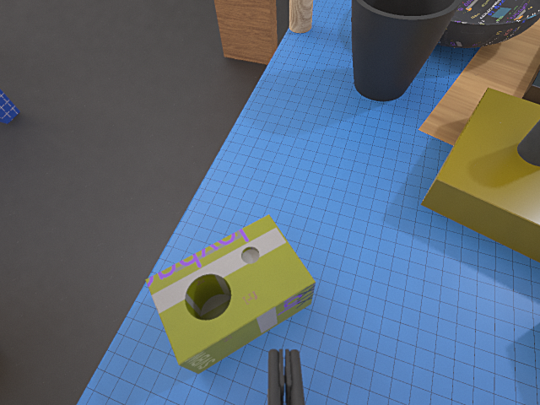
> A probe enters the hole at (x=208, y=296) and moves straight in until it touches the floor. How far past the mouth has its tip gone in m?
0.034
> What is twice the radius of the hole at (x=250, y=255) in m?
0.010
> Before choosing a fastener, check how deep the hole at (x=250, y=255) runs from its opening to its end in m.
0.003
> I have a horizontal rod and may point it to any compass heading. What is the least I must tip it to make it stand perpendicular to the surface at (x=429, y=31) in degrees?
7
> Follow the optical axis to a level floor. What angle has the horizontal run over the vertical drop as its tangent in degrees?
32
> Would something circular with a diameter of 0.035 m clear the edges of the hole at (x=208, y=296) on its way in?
Nope
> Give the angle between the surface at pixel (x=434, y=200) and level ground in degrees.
90
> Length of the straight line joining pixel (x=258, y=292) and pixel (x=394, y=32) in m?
0.191
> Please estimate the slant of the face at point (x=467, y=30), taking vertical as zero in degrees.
6
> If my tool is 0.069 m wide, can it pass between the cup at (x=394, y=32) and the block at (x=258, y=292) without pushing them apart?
Yep
